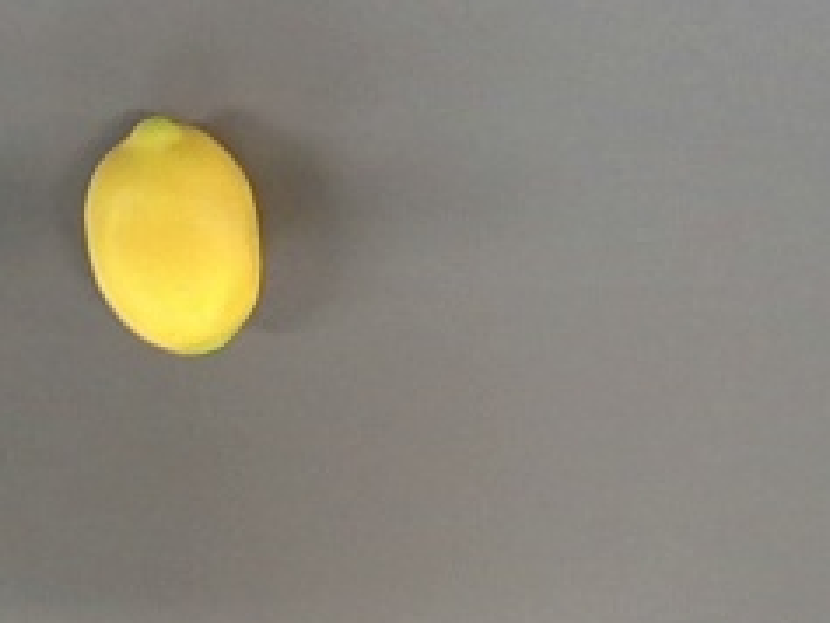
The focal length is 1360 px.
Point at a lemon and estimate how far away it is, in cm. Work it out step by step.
Location: (169, 190)
Edges: (173, 120), (173, 351)
Size in pixels = 351 − 120 = 231 px
True size ≈ 8.5 cm
Distance = focal length × true size / size in pixels = 1360 × 8.5 / 231 = 50.0 cm
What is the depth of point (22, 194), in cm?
53.2
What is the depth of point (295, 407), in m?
0.56
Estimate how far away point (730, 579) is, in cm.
57.6
